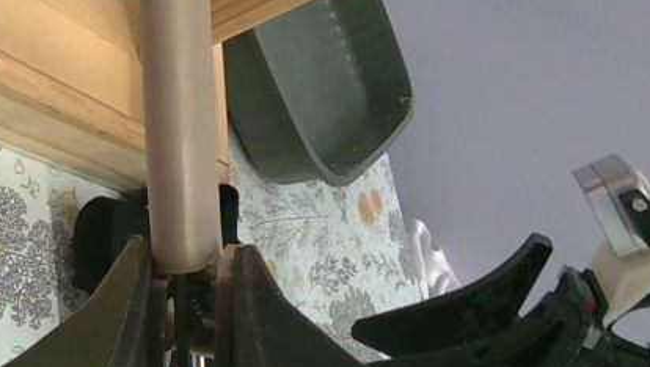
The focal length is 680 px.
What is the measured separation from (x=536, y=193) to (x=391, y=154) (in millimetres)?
185

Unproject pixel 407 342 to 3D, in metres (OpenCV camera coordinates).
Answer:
(0.046, 0.093, 0.410)

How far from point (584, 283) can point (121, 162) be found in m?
0.24

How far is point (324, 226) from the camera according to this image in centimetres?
64.8

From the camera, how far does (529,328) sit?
32.6 cm

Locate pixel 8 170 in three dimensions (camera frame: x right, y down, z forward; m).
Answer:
(-0.163, -0.007, 0.326)

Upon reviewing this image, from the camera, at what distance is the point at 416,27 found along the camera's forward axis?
936 millimetres

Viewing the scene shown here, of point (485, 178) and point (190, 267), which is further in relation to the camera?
point (485, 178)

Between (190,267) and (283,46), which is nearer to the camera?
(190,267)

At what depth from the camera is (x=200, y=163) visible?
0.13 m

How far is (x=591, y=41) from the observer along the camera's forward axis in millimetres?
844

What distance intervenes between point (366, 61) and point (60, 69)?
49.4 centimetres

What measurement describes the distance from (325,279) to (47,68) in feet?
1.11

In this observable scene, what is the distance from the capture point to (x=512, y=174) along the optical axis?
2.856ft

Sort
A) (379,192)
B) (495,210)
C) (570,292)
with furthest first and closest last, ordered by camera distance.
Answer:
(495,210) > (379,192) > (570,292)

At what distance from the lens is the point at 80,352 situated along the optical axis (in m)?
0.08

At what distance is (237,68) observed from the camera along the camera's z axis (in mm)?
502
